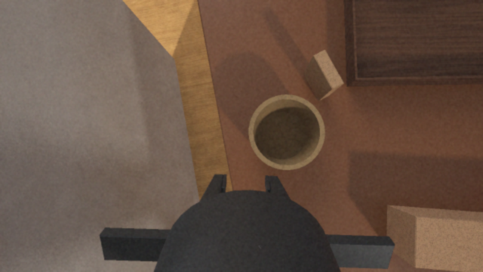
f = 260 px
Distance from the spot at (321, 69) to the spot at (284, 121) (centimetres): 8.0
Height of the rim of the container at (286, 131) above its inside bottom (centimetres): 5.0
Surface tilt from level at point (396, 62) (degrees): 0
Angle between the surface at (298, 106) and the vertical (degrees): 4
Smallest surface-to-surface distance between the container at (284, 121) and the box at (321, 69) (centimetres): 2.3
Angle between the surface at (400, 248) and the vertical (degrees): 0
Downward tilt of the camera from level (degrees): 85
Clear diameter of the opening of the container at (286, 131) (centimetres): 6.9
